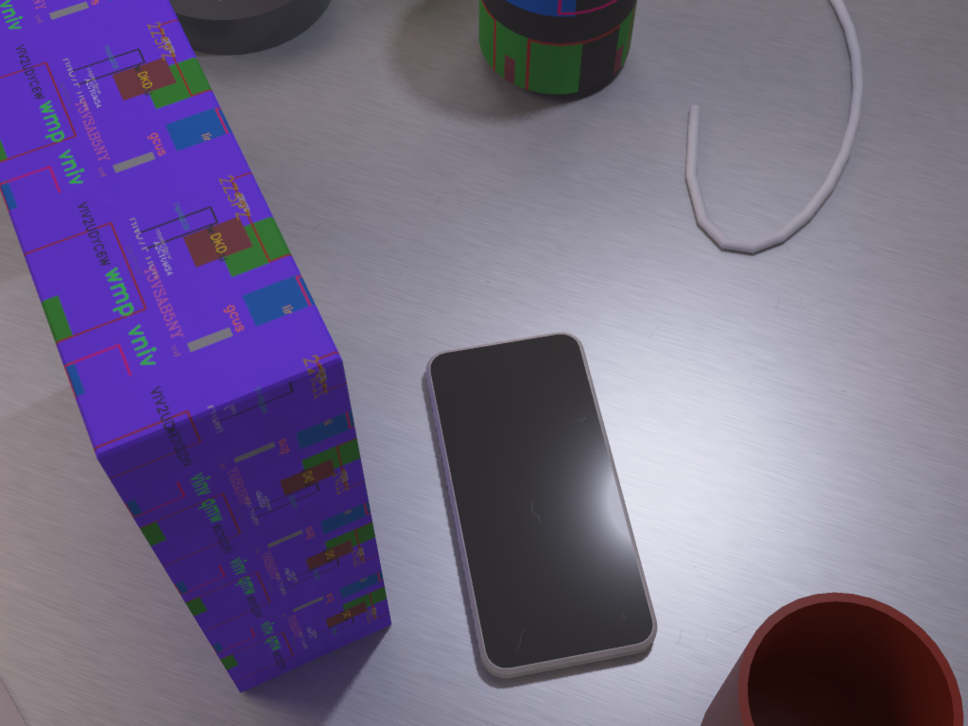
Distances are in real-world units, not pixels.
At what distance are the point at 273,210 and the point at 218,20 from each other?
102mm

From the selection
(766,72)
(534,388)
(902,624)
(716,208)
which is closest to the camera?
(902,624)

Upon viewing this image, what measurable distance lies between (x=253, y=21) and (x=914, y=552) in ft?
1.262

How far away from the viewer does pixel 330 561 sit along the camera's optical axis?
410 millimetres

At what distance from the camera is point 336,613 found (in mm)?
451

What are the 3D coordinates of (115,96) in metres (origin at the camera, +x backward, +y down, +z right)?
(-0.348, -0.073, -0.100)

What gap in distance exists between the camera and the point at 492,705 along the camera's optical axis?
474 mm

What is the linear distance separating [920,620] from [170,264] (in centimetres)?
32.4

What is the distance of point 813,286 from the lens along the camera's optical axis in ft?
1.855

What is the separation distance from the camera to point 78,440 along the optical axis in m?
0.527

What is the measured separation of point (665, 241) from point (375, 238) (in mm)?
131

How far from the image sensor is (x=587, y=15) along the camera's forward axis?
0.568 meters

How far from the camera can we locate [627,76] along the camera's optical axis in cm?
62.5

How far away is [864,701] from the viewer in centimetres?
46.3

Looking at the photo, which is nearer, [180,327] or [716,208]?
[180,327]

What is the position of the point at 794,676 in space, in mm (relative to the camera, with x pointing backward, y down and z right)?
(-476, 117, 116)

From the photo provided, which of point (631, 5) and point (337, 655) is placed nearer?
point (337, 655)

